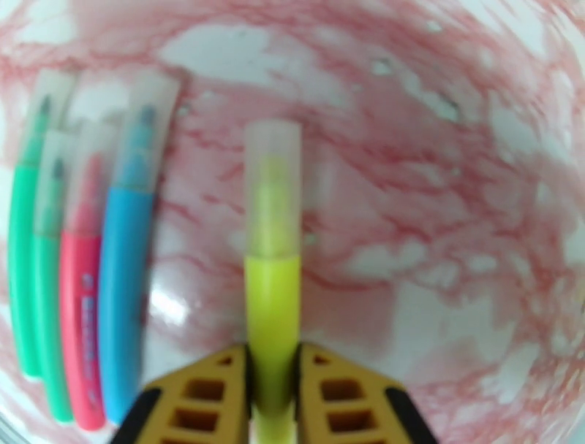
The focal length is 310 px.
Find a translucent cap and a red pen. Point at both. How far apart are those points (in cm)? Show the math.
Translucent cap: at (273, 141), depth ≈ 8.6 cm
Red pen: at (92, 162), depth ≈ 9.1 cm
Offset in the image plane ≈ 6.3 cm
Depth offset = 9.1 − 8.6 = 0.5 cm
Total distance = √(offset in the image plane² + depth offset²) = √(6.3² + 0.5²) = 6.3 cm
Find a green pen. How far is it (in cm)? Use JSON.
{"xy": [53, 87], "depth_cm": 8.9}
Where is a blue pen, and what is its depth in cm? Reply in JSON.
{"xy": [131, 195], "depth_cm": 8.4}
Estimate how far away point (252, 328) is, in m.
0.08
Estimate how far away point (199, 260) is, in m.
0.10
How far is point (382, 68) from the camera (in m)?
0.09
